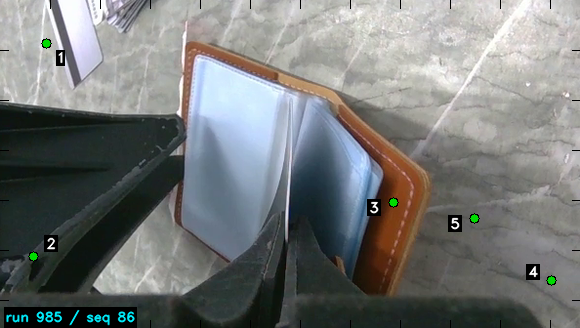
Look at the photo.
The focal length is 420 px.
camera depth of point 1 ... 32.5 centimeters
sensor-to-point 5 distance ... 13.8 centimeters
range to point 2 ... 14.4 centimeters
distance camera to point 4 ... 12.5 centimeters
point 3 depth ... 13.0 centimeters
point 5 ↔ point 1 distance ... 32.6 centimeters
